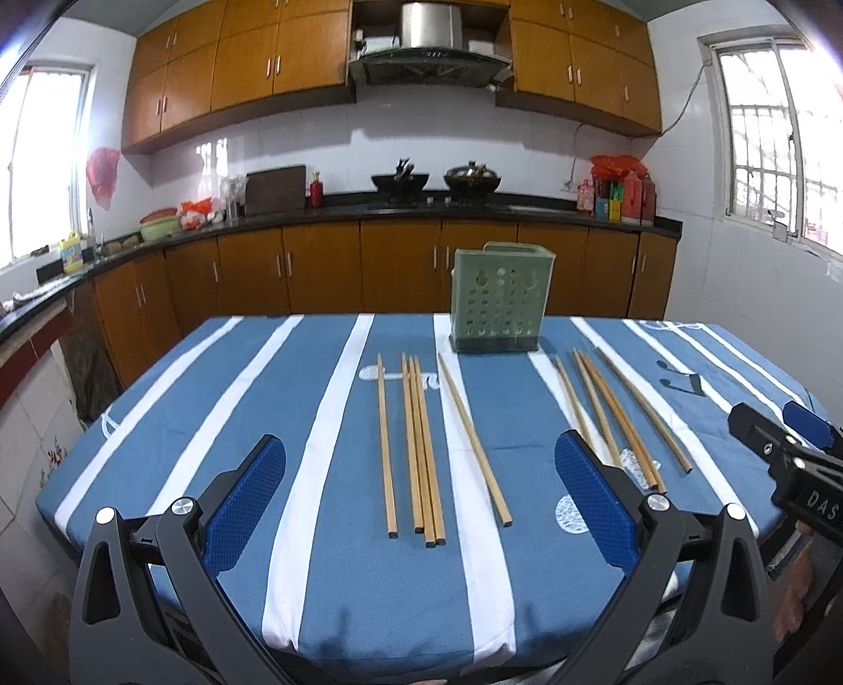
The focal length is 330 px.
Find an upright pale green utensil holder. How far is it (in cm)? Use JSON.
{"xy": [498, 306], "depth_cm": 42.2}
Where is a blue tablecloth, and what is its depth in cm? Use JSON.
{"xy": [327, 590], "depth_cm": 15.5}
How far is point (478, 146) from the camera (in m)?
1.771
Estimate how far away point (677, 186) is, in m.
1.424
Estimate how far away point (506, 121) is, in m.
1.704
